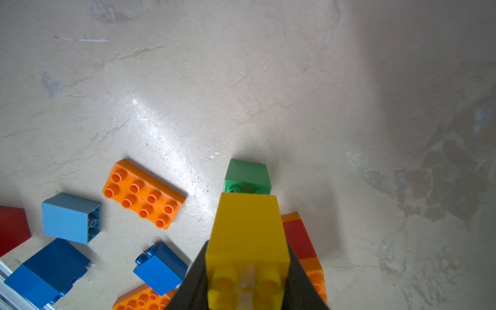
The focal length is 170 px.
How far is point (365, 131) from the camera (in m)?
0.145
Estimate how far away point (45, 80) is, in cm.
13.7
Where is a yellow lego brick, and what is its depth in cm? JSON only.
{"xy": [248, 227], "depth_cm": 8.2}
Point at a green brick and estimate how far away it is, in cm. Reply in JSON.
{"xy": [247, 174], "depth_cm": 13.1}
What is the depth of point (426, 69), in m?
0.132
